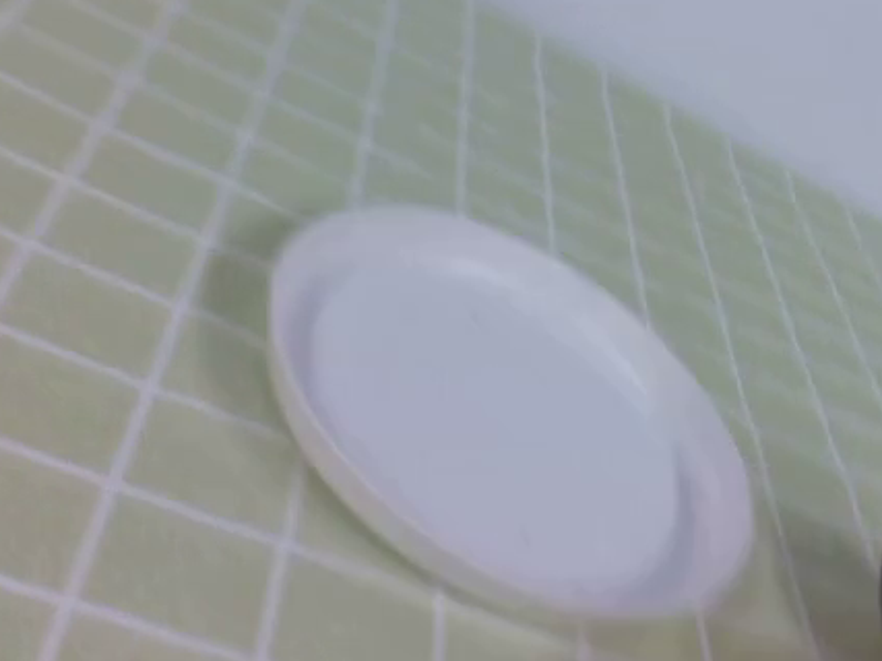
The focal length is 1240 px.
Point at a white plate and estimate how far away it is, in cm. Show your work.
Location: (478, 399)
Opposite edges: (284, 248), (718, 595)
Size in pixels = sqrt((718 - 284)^2 + (595 - 248)^2) = 556 px
Actual size: about 18.2 cm
Distance = focal length * actual size / size in pixels = 1240 * 18.2 / 556 = 40.6 cm
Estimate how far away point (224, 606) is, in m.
0.314
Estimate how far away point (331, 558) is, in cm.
34.4
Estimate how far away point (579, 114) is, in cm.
69.7
